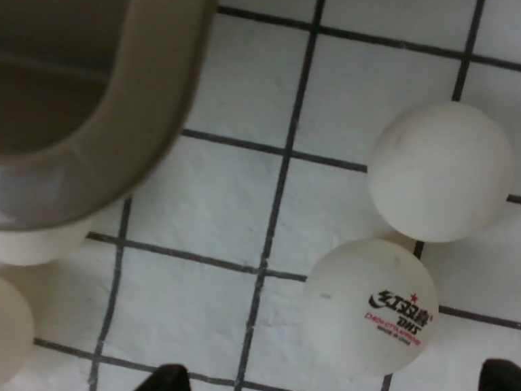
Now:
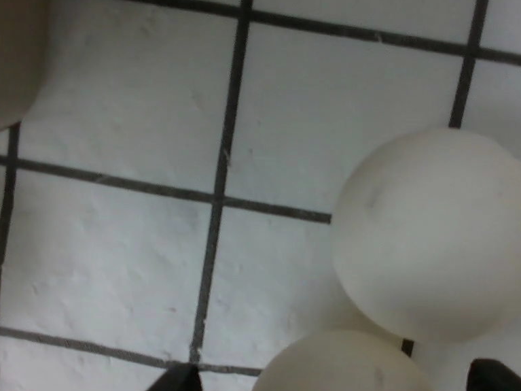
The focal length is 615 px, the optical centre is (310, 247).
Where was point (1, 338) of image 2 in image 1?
[126, 249]
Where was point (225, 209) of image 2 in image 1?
[292, 160]
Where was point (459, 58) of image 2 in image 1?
[458, 61]
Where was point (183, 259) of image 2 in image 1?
[260, 194]
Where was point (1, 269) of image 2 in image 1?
[132, 199]
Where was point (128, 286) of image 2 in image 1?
[220, 213]
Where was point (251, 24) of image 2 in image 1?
[319, 35]
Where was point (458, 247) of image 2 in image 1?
[452, 170]
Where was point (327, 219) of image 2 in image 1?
[364, 169]
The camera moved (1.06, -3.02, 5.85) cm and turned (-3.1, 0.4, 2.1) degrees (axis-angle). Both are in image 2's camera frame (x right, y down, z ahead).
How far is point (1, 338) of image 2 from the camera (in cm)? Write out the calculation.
Match in image 1: (126, 249)
Lens distortion: small
With the camera's turn undone = (126, 249) rotated by (3.1, -0.4, -2.1) degrees = (121, 223)
Shift in x = 121 - 1 = 120 px
Pixels from centre = 121 - 310 = -189 px
Depth = (focal length · move right - pixels from centre · move ahead) / shift = (615 · 1.06 - (-189) · 5.85) / 120 = (651.9 - (-1105.65)) / 120 = 1757.55 / 120 = 14.6 cm
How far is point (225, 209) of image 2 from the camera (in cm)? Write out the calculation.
Match in image 1: (292, 160)
Lens distortion: small
With the camera's turn undone = (292, 160) rotated by (3.1, -0.4, -2.1) degrees = (284, 127)
Shift in y = 127 - 209 = -82 px
Pixels from centre = 127 - 247 = -120 px
Depth = (focal length · move down - pixels from centre · move ahead) / shift = (615 · (-3.02) - (-120) · 5.85) / (-82) = (-1857.3 - (-702)) / (-82) = -1155.3 / (-82) = 14.1 cm
